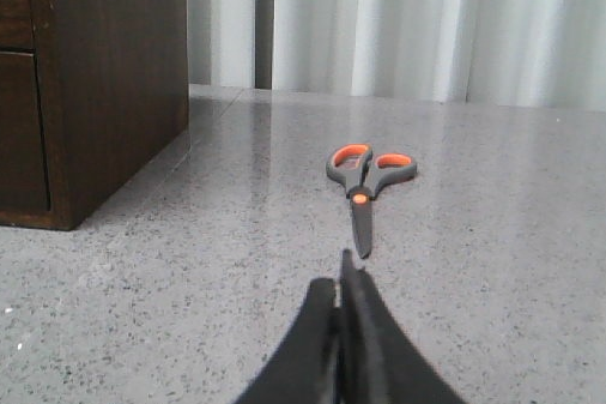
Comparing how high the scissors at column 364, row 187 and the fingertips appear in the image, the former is higher.
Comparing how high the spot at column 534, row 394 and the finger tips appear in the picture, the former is lower.
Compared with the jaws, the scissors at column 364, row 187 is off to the right.
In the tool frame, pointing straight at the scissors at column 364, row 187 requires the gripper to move down.
